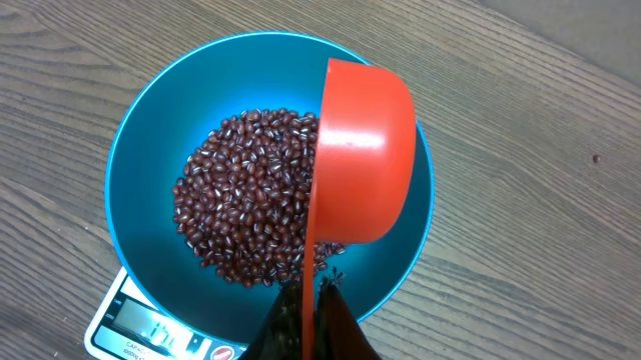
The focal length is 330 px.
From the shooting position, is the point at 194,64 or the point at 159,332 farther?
the point at 159,332

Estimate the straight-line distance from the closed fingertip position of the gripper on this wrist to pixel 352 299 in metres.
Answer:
0.090

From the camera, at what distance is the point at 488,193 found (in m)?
0.288

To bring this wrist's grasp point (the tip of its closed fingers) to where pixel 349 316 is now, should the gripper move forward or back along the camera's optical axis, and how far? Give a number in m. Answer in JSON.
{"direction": "back", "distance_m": 0.026}

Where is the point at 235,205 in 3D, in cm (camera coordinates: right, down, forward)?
(-5.2, 1.7, 20.4)

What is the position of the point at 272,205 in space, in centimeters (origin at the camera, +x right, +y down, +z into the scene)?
(-2.9, 1.7, 20.7)

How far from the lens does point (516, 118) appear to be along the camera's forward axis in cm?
30.8

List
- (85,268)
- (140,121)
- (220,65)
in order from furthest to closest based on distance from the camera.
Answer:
(85,268)
(220,65)
(140,121)

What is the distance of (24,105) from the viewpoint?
263mm

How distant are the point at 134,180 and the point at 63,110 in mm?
155

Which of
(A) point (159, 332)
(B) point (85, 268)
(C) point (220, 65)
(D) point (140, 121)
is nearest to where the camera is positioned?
(D) point (140, 121)

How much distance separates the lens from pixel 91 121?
265 mm

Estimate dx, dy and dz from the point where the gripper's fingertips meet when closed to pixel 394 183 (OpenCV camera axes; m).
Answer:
(0.025, -0.033, 0.012)

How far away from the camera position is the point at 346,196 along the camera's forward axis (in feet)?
0.346

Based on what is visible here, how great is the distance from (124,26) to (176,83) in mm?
166

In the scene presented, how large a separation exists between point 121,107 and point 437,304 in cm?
30.7

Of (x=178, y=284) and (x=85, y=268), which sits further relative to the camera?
(x=85, y=268)

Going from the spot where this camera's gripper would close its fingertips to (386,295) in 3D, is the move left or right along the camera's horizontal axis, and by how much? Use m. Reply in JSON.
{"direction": "right", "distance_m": 0.033}

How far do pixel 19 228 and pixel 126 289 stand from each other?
102 millimetres

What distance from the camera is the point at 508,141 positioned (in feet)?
0.990

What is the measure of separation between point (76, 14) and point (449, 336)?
42.0 centimetres

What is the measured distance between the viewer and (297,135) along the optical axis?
0.224 meters

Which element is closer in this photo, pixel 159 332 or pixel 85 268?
pixel 159 332

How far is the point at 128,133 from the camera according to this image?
0.165 meters

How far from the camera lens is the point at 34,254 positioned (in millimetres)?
238

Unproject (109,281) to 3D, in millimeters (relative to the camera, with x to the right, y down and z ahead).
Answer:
(-155, 77, 239)

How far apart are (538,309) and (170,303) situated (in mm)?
283
